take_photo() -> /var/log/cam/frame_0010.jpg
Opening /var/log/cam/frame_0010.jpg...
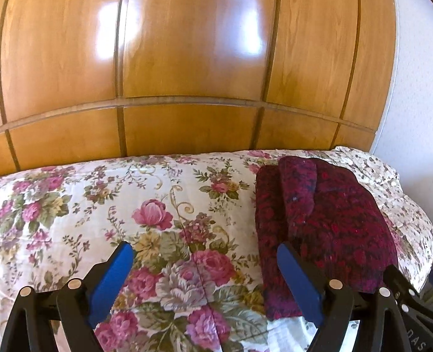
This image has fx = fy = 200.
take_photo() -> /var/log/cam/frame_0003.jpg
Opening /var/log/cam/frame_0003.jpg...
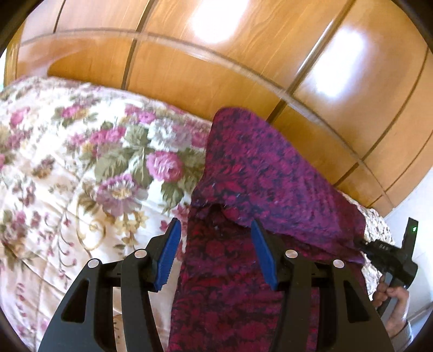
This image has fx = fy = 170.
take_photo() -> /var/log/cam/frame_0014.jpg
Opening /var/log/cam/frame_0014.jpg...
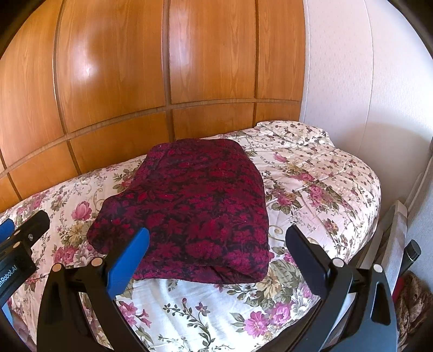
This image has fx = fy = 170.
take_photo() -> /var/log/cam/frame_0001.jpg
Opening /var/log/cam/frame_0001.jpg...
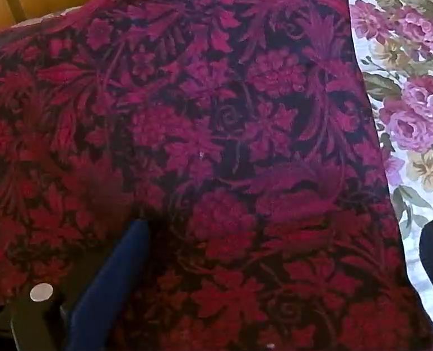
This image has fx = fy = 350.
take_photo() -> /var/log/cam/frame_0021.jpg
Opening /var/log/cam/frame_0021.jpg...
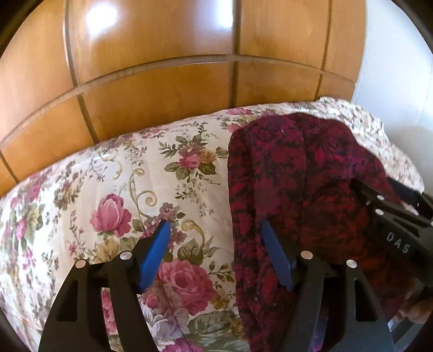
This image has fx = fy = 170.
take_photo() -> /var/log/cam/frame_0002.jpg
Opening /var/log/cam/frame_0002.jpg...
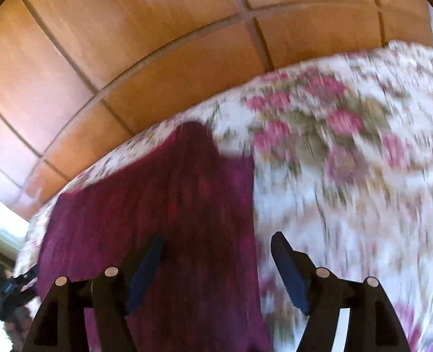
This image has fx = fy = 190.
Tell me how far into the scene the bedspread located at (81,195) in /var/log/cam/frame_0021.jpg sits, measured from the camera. 20.0 centimetres
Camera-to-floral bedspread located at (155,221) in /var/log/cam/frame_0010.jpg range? 29.5 centimetres
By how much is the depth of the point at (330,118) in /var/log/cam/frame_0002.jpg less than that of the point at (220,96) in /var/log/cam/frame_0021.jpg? 20.2 centimetres
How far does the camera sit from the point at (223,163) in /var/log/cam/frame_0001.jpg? 12.3 centimetres
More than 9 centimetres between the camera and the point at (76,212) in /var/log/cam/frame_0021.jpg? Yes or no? yes
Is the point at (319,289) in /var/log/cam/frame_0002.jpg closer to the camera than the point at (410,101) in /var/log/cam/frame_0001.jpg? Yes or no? yes
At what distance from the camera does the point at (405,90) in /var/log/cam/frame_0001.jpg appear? 16.0 centimetres
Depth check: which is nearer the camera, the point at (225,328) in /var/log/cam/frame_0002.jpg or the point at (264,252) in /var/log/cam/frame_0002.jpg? the point at (225,328) in /var/log/cam/frame_0002.jpg
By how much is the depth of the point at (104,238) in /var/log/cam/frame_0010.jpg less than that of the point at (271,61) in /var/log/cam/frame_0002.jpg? 10.8 centimetres
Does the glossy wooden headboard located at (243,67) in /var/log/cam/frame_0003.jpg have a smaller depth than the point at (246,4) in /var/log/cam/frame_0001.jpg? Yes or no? no
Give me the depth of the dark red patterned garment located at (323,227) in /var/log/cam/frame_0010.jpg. 16.3 centimetres
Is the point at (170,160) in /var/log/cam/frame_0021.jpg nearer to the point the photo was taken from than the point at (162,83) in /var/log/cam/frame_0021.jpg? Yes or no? yes
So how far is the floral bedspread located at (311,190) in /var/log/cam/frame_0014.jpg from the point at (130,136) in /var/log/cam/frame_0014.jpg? 57.2 centimetres
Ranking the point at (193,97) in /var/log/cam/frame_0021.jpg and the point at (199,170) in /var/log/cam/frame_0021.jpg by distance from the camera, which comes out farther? the point at (193,97) in /var/log/cam/frame_0021.jpg
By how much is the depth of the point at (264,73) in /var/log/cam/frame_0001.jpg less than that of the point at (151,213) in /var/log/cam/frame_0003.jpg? 5.3 centimetres
